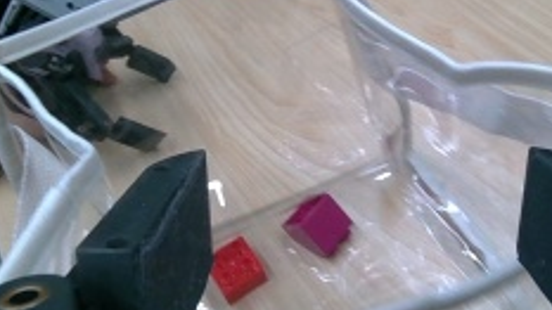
How far into the scene is the magenta brick seen at (316, 225), counting from the camera?
Answer:
13.6 in
What gripper opening do I need for the magenta brick seen at (316, 225)?
Answer:
1.5 in
